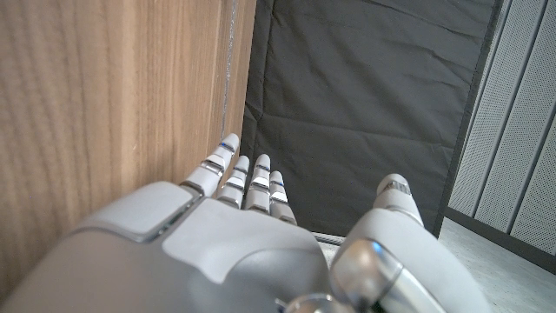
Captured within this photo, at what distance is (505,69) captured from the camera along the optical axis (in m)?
1.221

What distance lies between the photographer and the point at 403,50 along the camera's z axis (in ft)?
2.148

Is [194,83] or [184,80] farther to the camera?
[194,83]

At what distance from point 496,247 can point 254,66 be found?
1572 millimetres

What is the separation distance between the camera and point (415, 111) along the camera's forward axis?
2.267 ft

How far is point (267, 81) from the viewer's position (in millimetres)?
623

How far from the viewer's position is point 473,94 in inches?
27.85

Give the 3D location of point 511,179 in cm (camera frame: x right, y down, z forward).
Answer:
(133.4, 8.7, 112.1)

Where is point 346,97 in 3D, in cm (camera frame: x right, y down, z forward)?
(22.0, -20.6, 65.7)

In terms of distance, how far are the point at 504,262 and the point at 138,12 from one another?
1.543m

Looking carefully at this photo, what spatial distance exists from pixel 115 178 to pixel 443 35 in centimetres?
95.1

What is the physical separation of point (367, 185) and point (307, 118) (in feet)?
1.069

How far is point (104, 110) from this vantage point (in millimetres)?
112

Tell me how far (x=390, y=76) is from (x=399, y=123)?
0.156m

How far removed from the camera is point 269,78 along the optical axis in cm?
62.2

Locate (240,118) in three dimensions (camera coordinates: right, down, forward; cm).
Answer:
(-12.1, -12.1, 56.4)

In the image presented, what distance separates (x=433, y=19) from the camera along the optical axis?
2.139 feet

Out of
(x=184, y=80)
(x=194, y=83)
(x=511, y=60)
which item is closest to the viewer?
(x=184, y=80)

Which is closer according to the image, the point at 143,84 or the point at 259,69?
the point at 143,84

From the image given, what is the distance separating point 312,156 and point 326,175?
3.33 inches

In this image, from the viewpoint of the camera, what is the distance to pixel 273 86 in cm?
62.7

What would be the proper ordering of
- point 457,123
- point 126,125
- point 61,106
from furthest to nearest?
point 457,123 → point 126,125 → point 61,106

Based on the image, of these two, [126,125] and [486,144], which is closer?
[126,125]
